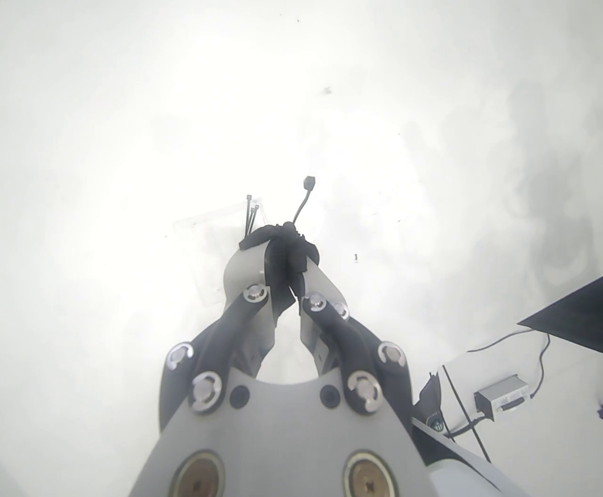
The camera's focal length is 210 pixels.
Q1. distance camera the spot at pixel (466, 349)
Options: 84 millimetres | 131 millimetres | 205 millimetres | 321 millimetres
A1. 321 millimetres

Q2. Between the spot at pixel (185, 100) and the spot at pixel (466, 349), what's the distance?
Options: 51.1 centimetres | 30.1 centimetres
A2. 51.1 centimetres

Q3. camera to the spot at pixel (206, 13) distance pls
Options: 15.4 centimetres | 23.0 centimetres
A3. 23.0 centimetres

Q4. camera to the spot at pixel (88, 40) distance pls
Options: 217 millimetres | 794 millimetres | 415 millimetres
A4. 217 millimetres

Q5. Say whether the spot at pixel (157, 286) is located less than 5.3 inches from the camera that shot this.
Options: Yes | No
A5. No

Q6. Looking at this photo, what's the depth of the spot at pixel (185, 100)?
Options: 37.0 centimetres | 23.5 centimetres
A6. 23.5 centimetres

